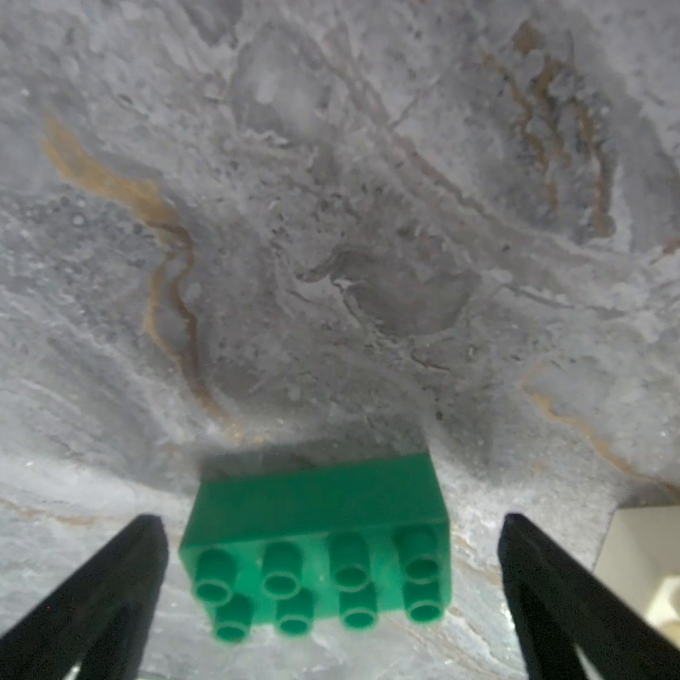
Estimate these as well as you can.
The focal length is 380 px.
lens-to-long green studded plastic brick distance	0.10 m
the long green studded plastic brick longest dimension	0.06 m
